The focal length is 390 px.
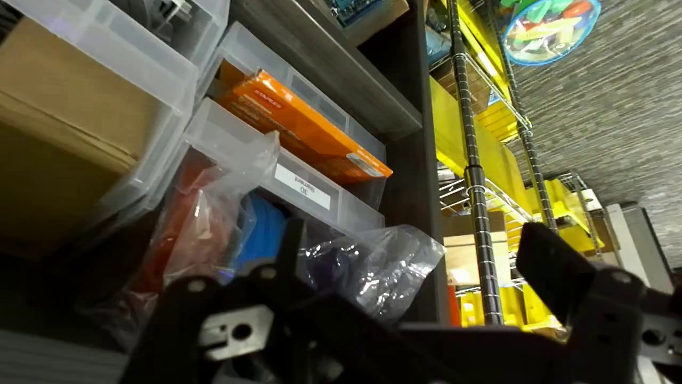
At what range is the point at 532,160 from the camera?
3.289ft

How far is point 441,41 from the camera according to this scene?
1142 mm

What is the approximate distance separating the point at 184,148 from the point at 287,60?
209 mm

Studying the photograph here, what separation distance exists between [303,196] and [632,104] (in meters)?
2.297

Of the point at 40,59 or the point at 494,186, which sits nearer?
the point at 40,59

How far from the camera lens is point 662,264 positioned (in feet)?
8.614

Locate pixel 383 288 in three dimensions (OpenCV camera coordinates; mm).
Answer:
(45, 103, 418)

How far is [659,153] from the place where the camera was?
2355mm

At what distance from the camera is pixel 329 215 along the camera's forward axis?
0.431 metres

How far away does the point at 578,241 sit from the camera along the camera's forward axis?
8.789 ft

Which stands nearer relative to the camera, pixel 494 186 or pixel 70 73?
pixel 70 73

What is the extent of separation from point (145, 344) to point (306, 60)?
1.435 feet

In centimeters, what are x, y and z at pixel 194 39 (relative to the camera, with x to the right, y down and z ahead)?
(-14.0, -14.6, 37.3)

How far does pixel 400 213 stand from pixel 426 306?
130mm

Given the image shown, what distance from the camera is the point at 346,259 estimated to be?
42.6 cm

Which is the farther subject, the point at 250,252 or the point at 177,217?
the point at 250,252

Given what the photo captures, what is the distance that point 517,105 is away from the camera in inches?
44.80

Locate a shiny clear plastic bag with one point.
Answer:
(386, 261)
